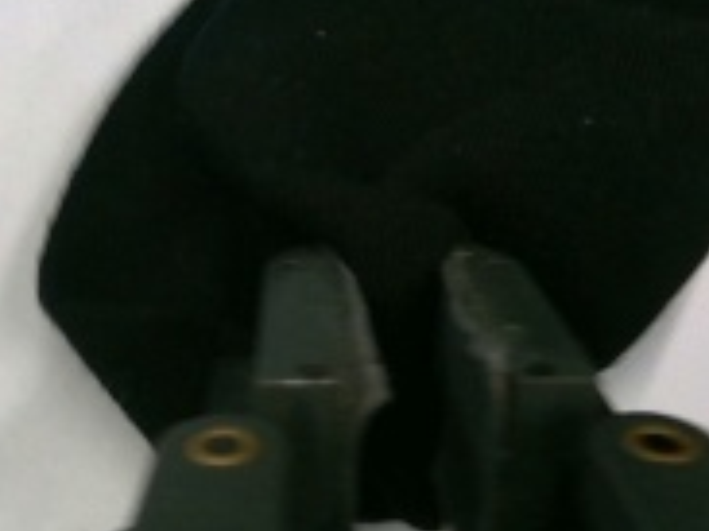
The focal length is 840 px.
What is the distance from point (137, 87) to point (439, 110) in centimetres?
4.6

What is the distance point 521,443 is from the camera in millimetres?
73

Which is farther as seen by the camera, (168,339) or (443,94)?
(443,94)

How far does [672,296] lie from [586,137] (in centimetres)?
2.6

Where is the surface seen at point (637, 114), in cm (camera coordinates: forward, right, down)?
(12.8, 4.2, -2.3)

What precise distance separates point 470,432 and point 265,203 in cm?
3.9

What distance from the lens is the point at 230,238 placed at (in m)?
0.103

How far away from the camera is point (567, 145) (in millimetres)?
119

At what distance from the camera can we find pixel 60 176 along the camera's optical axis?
0.123 metres

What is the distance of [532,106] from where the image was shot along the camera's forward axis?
4.78 inches

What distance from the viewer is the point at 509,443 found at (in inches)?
2.90

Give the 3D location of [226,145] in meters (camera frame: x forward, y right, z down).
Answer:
(0.107, -0.016, -0.015)

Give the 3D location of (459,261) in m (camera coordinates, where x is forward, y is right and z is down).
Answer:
(0.100, 0.012, 0.000)

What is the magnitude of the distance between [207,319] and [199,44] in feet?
0.138

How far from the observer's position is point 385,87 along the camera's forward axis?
119 mm

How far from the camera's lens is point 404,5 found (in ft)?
0.423

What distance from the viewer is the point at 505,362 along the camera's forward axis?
7.6 cm

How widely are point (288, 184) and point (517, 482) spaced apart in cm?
4.7

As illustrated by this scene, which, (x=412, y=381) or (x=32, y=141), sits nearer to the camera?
(x=412, y=381)

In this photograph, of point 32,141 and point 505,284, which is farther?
point 32,141
